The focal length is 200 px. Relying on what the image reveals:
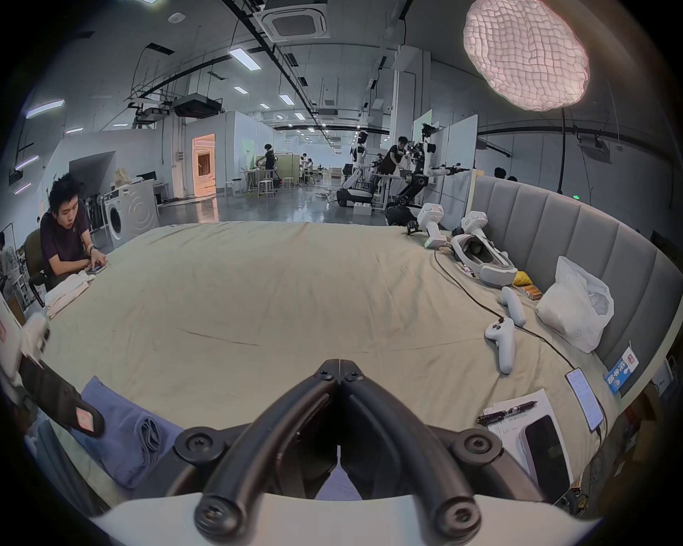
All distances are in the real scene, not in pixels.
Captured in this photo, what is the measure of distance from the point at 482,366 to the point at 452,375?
0.238 ft

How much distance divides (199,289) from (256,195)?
219.98 inches

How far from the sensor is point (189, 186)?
5372 millimetres

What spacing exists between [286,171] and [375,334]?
668.9 cm

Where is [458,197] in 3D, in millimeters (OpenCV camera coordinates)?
(1633, -1066, 2396)

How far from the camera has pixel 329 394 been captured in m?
0.080

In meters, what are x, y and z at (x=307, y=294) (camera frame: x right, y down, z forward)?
(-0.076, 0.046, 0.442)

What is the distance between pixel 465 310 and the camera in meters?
0.414

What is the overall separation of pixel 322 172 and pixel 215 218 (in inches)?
155.15

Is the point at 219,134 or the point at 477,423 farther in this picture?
the point at 219,134

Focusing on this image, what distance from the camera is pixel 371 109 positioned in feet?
17.561

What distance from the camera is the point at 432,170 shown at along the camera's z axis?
6.979 ft

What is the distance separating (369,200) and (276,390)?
3875 millimetres

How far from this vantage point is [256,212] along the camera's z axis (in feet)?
11.432

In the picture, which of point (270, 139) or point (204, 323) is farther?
point (270, 139)

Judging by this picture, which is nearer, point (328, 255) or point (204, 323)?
point (204, 323)

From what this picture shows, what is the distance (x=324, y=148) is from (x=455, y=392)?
7.045 m

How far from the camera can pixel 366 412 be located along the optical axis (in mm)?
65

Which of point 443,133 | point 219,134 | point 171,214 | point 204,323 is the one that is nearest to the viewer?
point 204,323

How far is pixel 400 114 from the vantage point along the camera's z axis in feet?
14.307

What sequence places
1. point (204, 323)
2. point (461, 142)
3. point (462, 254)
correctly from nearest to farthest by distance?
1. point (204, 323)
2. point (462, 254)
3. point (461, 142)

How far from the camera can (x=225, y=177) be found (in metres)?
5.575

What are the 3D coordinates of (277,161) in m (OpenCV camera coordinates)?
(-2.079, -3.628, 5.689)
